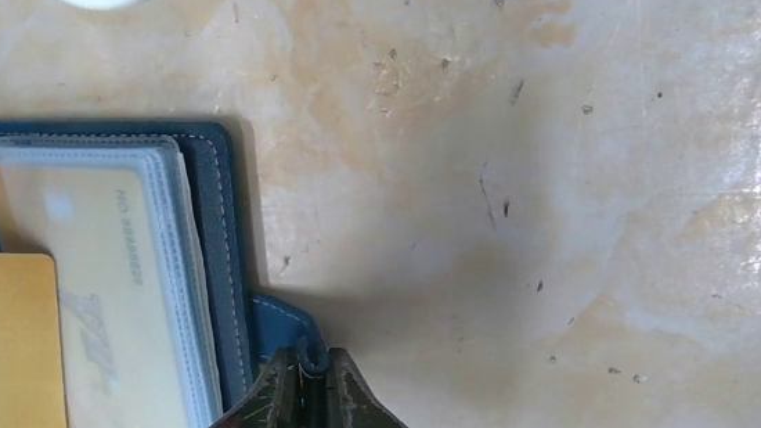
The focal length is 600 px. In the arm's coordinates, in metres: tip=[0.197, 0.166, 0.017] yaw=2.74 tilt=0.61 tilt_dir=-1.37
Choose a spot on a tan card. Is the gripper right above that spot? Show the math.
Tan card: pixel (68, 209)
Spot straight below the gripper: (325, 347)
Gap right in the image: about -0.065 m
Gap up in the image: about 0.033 m
Image right, in the arm's axes = (cos(yaw), sin(yaw)) = (cos(2.74), sin(2.74)) = (-0.920, 0.391)
Image up, in the arm's axes = (-sin(yaw), cos(yaw)) = (-0.391, -0.920)
Move = gap right * image right + gap up * image up = -0.065 * (-0.920, 0.391) + 0.033 * (-0.391, -0.920) = (0.047, -0.056) m
Target = tip + move = (0.197, 0.166) + (0.047, -0.056) = (0.244, 0.110) m
Length of the move = sqrt(0.047^2 + (-0.056)^2) = 0.073 m
Lined up (within 0.02 m)? 0.073 >= 0.02, so no
